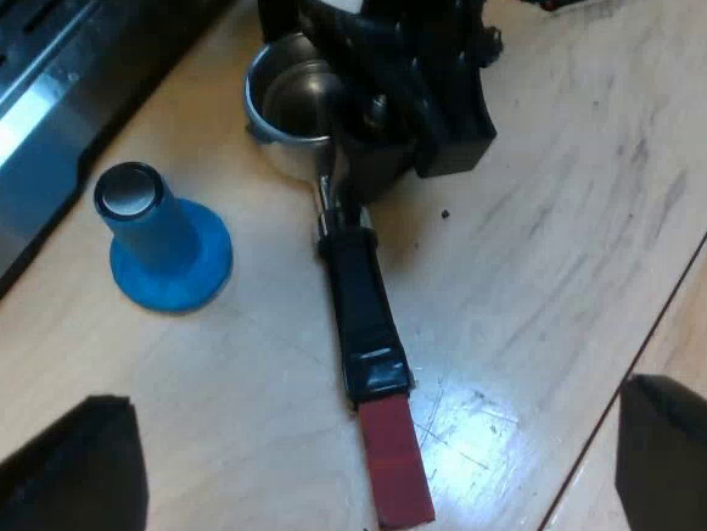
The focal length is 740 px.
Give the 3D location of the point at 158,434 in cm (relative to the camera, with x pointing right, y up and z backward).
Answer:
(-7.9, -6.8, -30.0)

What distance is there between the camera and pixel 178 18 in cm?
33.3

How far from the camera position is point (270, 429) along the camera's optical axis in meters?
0.299

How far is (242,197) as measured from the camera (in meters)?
0.335

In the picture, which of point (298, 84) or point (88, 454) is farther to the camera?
point (298, 84)

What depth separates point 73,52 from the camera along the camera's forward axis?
29.9 cm

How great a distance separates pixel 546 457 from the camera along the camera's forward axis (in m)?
0.292

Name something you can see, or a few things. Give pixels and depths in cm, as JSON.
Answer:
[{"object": "blue tamper", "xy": [161, 241], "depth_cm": 27.5}, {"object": "metal holder", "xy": [292, 96], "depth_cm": 33.0}, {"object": "tabletop", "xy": [661, 317], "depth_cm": 31.1}]

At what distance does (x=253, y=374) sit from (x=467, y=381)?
0.291 feet

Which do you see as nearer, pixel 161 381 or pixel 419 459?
pixel 419 459

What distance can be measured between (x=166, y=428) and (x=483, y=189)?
6.74 inches

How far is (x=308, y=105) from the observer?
13.02 inches

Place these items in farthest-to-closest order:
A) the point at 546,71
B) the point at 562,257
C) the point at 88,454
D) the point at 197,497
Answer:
1. the point at 546,71
2. the point at 562,257
3. the point at 197,497
4. the point at 88,454

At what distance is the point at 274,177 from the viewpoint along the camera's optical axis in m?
0.338

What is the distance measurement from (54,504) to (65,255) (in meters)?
0.256

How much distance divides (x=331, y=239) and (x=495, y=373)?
0.088 metres

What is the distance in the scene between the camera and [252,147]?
343mm

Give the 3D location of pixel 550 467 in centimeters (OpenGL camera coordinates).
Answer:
(7.8, -8.0, -29.1)
